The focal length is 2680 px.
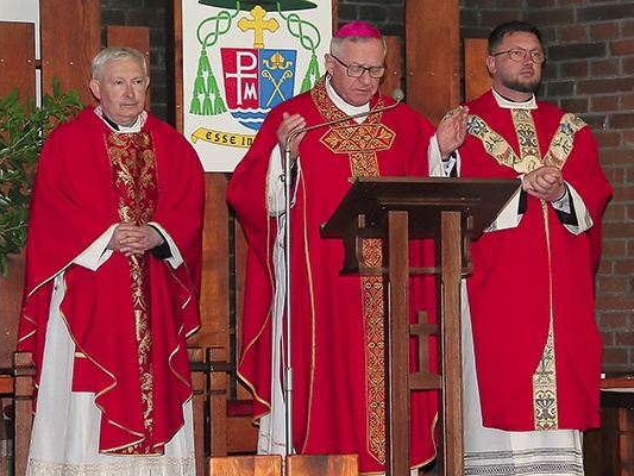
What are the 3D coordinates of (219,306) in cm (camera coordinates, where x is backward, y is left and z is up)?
(-1393, 51, -36)

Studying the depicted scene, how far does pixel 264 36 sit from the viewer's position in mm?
14143

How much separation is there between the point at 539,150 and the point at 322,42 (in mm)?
2397

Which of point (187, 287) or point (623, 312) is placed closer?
point (187, 287)

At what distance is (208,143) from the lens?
13956 millimetres

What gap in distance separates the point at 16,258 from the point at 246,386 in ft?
5.62

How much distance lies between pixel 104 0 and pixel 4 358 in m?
2.32

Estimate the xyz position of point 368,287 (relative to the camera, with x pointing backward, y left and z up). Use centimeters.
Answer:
(-1164, -22, -21)

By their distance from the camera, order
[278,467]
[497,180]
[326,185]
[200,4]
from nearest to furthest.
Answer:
[278,467] → [497,180] → [326,185] → [200,4]

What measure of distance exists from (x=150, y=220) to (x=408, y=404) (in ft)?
7.86

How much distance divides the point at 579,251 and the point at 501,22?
12.8 ft

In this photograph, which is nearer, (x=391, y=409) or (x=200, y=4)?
(x=391, y=409)

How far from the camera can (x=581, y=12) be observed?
1511 cm

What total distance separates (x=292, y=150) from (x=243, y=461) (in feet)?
11.0

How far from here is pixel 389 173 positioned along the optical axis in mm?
11803

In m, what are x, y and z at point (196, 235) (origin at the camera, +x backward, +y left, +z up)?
(-11.82, 0.53, 0.01)

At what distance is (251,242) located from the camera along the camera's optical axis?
39.4 ft

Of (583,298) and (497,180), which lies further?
(583,298)

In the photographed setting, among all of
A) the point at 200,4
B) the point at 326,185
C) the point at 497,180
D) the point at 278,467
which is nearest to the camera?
the point at 278,467

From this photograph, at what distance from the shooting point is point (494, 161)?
1208 centimetres

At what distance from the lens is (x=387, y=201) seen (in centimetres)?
948

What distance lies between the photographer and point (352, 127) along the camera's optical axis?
1186 cm

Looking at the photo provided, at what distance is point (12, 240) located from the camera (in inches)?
496
